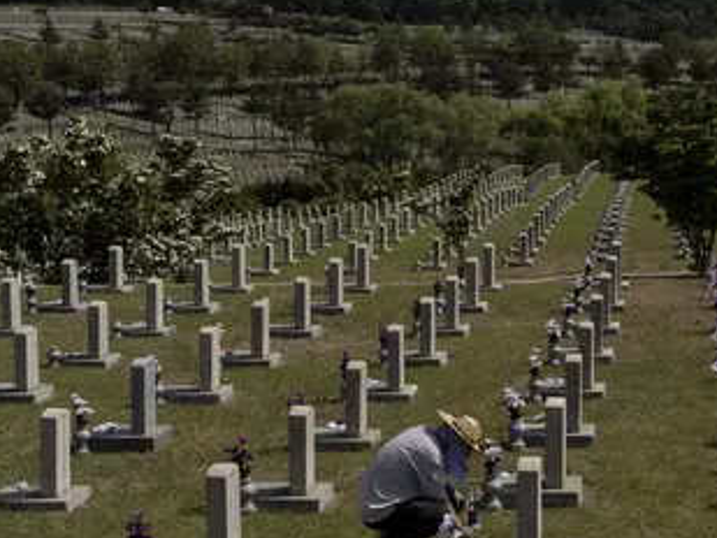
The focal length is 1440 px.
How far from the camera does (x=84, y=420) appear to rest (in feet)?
48.5

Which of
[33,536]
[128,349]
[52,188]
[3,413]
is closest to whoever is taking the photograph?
[33,536]

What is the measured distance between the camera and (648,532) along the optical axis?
1141 cm

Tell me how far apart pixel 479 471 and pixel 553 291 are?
13052mm

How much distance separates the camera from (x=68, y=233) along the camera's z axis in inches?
1247

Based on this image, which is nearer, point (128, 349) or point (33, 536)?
point (33, 536)

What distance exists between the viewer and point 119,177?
31.4m

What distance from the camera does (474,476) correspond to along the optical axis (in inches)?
515

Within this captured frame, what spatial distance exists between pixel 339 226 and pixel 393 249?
2771 millimetres

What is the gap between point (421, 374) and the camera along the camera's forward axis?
18.7 metres

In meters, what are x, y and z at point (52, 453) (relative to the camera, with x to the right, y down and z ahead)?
(-2.59, 1.56, 12.61)

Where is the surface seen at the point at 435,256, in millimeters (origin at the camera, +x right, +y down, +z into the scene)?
(1775, -294, 33318)

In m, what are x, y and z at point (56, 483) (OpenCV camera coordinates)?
(-2.56, 1.83, 12.69)

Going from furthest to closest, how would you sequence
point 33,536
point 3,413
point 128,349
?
point 128,349
point 3,413
point 33,536

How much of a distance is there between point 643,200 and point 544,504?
40.4 m

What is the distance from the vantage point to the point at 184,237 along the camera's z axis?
32.4m

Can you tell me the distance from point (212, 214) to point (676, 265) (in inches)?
453

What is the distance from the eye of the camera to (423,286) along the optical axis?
1067 inches

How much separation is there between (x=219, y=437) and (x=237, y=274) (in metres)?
11.4

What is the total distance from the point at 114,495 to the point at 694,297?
14007 millimetres

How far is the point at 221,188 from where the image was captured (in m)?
35.2

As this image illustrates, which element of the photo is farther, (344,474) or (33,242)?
(33,242)

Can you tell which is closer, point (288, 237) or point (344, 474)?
point (344, 474)
